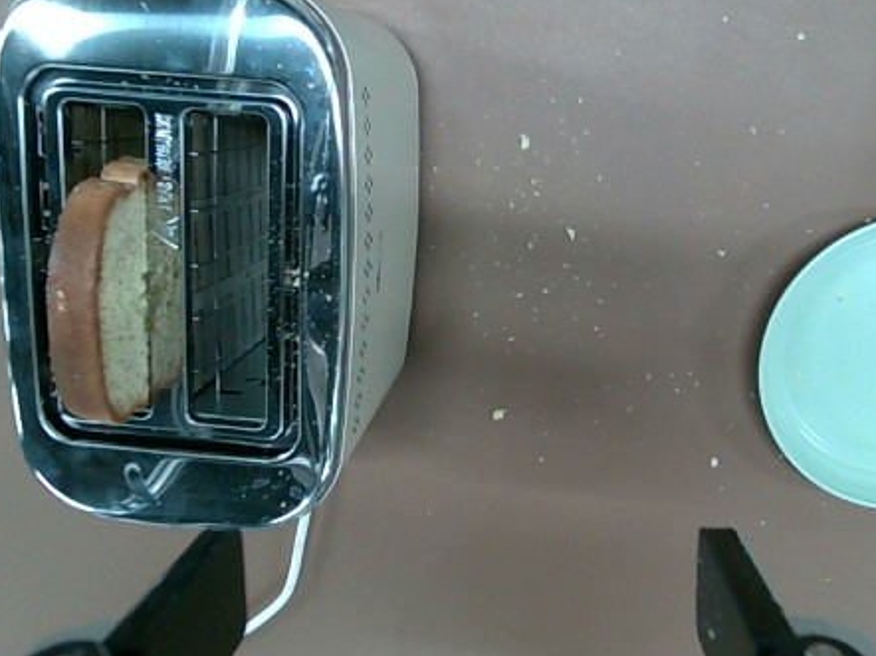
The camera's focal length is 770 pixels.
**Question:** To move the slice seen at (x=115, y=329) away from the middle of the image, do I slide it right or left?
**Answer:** left

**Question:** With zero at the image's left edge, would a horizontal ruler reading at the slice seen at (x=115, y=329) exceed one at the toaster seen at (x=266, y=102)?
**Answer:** no

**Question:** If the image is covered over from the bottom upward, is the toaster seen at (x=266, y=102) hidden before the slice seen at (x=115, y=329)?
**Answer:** no

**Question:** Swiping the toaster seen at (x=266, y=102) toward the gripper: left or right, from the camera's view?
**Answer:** right

